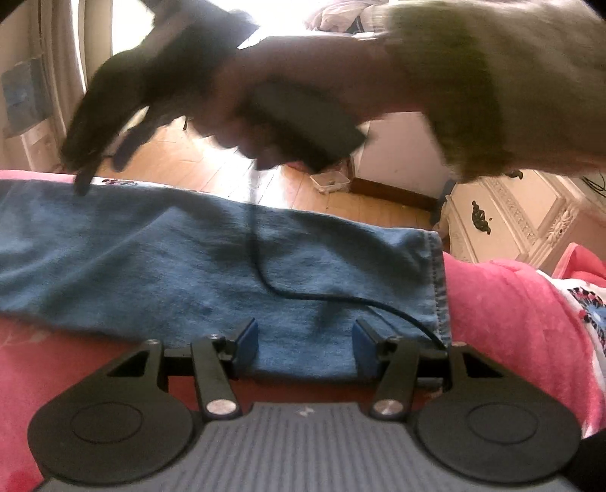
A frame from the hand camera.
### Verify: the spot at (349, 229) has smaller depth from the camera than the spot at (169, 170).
Yep.

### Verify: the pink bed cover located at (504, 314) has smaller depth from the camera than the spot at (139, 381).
Nope.

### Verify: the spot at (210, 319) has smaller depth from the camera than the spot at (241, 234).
Yep.

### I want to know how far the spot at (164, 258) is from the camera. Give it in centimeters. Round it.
About 19 centimeters.

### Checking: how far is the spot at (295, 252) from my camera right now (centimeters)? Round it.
About 21 centimeters.

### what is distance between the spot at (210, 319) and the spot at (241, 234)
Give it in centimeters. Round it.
About 7 centimeters.

